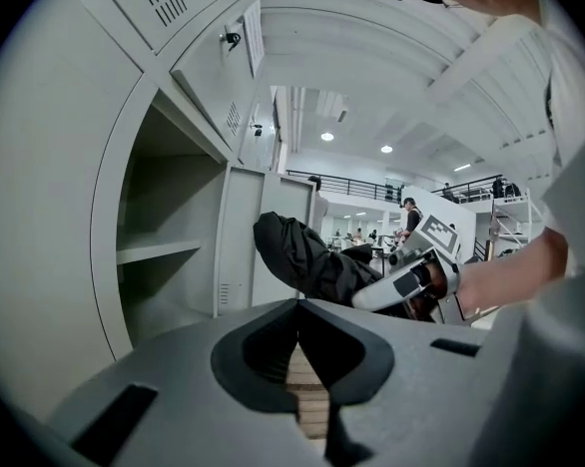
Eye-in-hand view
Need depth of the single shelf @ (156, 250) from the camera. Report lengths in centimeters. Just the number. 21.1
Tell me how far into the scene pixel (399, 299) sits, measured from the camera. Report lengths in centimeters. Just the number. 12.4
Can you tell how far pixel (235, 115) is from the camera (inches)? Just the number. 11.9
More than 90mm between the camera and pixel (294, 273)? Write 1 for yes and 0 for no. 1
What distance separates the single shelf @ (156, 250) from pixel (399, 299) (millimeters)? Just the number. 357
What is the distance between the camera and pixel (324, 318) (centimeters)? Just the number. 7.9
